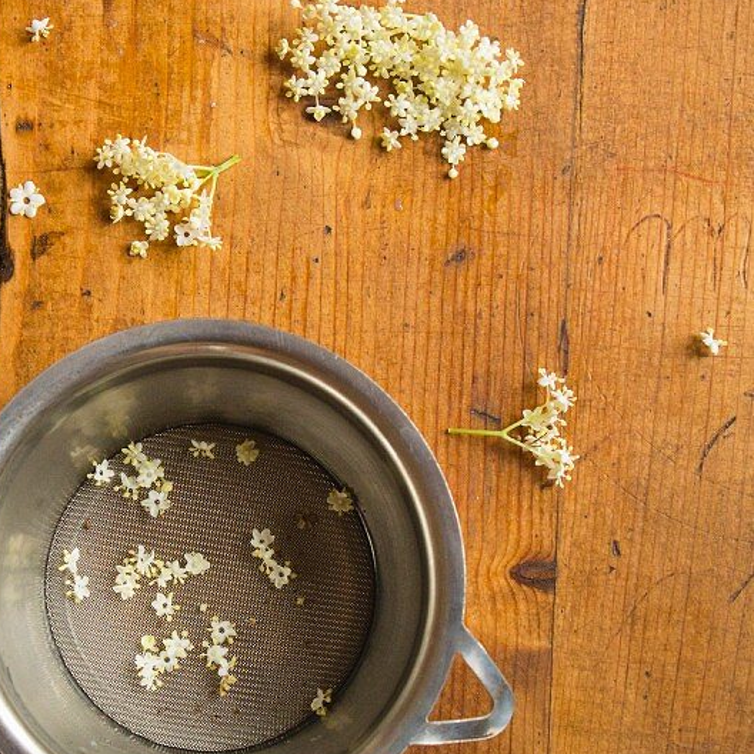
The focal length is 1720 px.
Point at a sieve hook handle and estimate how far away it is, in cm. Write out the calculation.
Location: (490, 687)
Edge pixels: (459, 739), (489, 653)
Size in pixels = sqrt((489 - 459)**2 + (739 - 653)**2) = 91 px
Physical size ~ 2.0 cm
Distance = focal length * physical size / size in pixels = 1720 * 2.0 / 91 = 37.8 cm
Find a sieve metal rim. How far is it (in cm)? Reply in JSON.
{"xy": [429, 530], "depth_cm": 37.0}
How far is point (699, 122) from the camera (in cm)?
41.7
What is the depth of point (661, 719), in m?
0.42
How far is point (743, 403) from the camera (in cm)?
41.9
